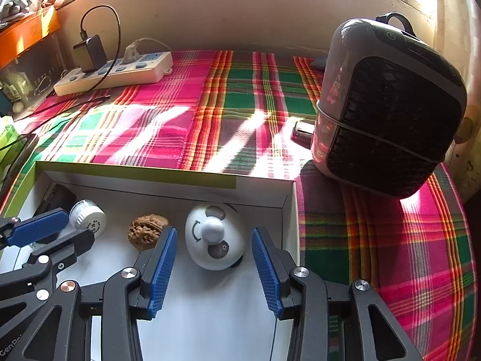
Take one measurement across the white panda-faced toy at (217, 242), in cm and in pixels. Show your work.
Physical span ≈ 4.3 cm
Edges: (217, 202), (217, 270)
Span in pixels = 270 - 202 = 68 px
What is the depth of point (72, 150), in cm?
21.5
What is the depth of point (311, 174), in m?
0.17
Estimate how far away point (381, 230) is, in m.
0.13
